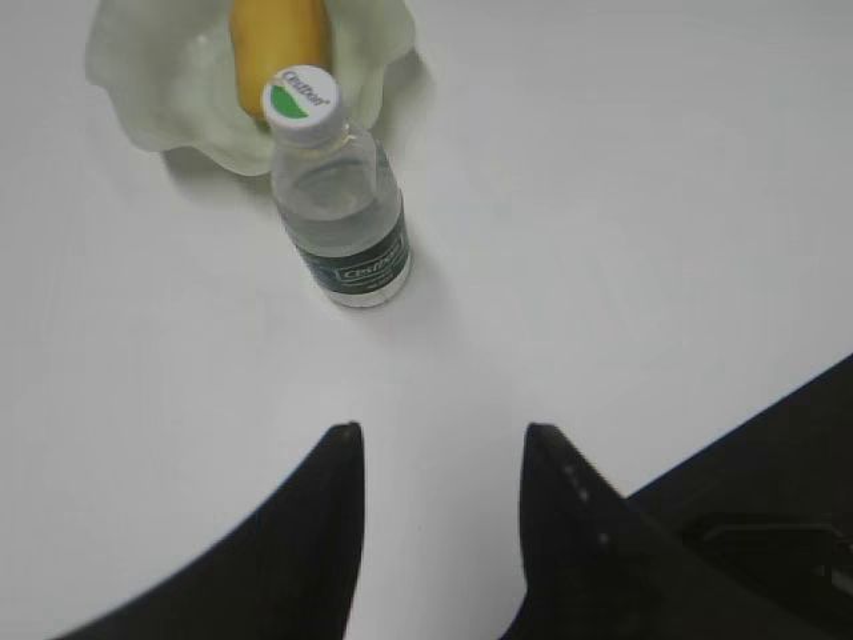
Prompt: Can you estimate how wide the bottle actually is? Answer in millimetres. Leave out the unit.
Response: 56

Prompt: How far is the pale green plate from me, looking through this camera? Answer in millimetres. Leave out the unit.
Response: 468

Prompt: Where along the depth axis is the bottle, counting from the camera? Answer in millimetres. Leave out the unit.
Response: 296

